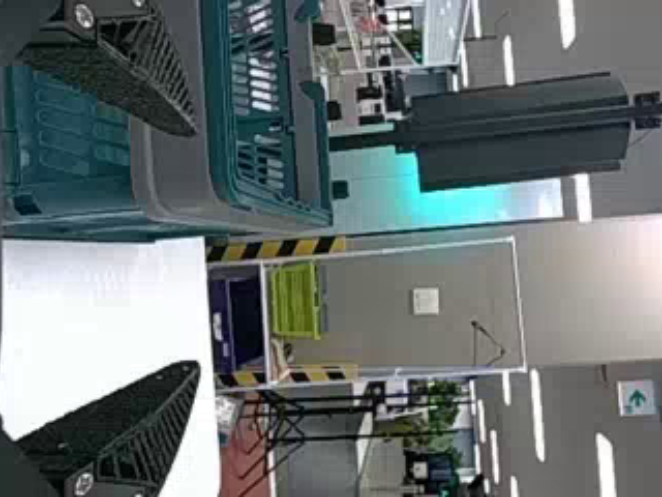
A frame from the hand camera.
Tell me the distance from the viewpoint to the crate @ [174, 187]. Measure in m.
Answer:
0.267 metres
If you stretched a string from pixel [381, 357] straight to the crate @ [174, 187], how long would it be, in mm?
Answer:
2064 millimetres
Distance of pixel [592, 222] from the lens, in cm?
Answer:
202.4 centimetres
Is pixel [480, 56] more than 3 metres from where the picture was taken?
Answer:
Yep
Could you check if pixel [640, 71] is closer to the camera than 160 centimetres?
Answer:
Nope
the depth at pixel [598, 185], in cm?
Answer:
335.7 centimetres
